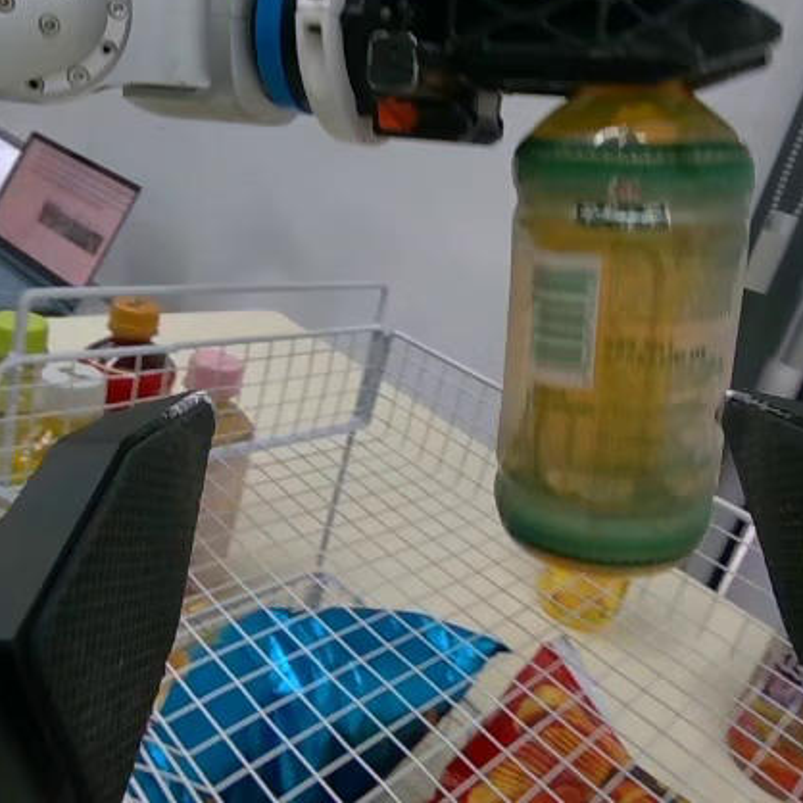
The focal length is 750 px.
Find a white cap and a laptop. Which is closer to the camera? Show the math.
White cap: at (72, 385), depth ≈ 33.8 cm
Laptop: at (50, 227), depth ≈ 110.0 cm
Depths: 33.8 < 110.0
Answer: white cap
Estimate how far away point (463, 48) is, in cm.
18.1
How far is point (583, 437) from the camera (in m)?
0.175
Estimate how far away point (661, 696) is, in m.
0.473
